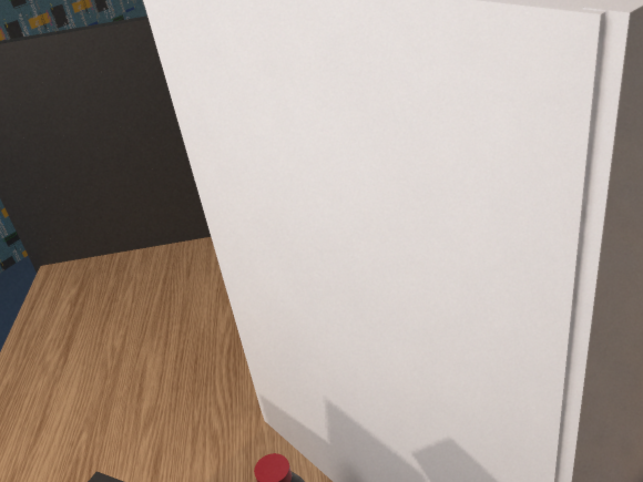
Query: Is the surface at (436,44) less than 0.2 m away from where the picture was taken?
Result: nope
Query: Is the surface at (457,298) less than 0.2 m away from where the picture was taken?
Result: nope
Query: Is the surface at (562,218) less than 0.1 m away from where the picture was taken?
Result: nope
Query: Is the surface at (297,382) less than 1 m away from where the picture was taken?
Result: yep
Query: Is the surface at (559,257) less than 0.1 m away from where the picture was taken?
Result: nope
